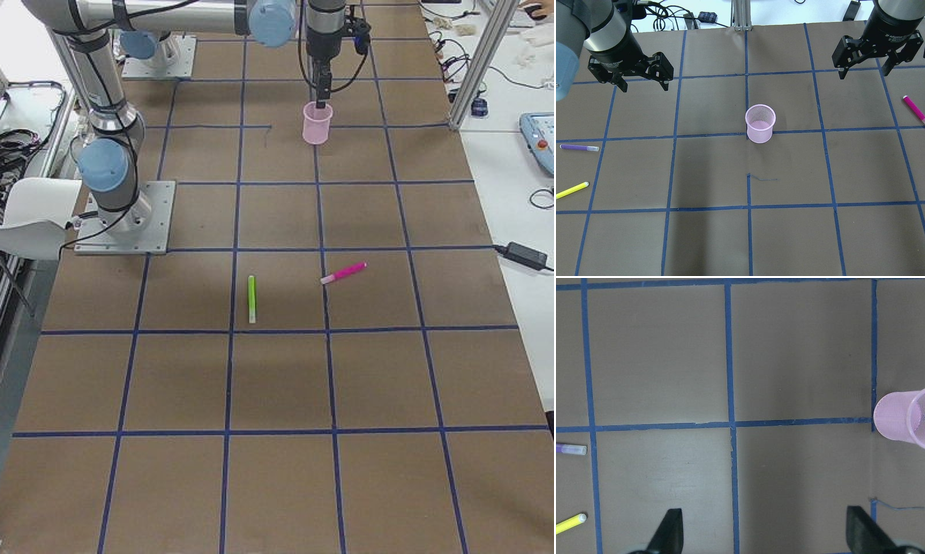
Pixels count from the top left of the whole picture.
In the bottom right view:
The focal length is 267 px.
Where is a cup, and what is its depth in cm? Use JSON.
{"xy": [902, 419], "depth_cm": 37.4}
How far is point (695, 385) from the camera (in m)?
0.453
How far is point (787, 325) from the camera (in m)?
0.448
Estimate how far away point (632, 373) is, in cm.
45.2
